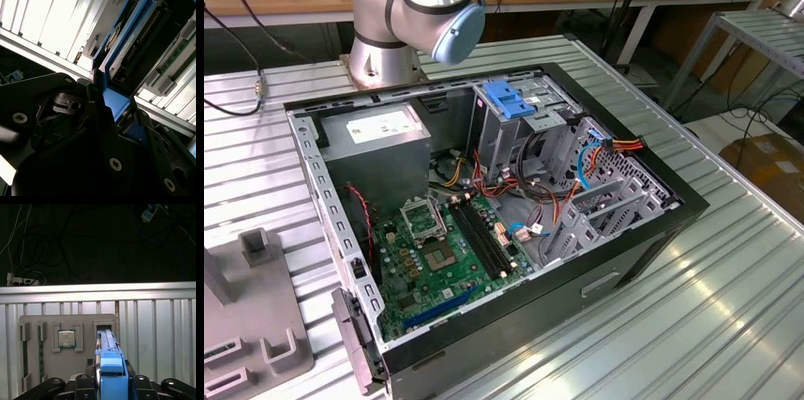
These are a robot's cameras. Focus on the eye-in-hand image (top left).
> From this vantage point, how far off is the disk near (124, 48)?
Depth: 13 cm.
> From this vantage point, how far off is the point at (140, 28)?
Depth: 12 cm.
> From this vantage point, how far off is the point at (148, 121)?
Depth: 12 cm.
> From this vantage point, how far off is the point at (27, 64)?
Depth: 123 cm.
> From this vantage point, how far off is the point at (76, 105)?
Depth: 11 cm.
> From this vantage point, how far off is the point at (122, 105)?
Depth: 13 cm.
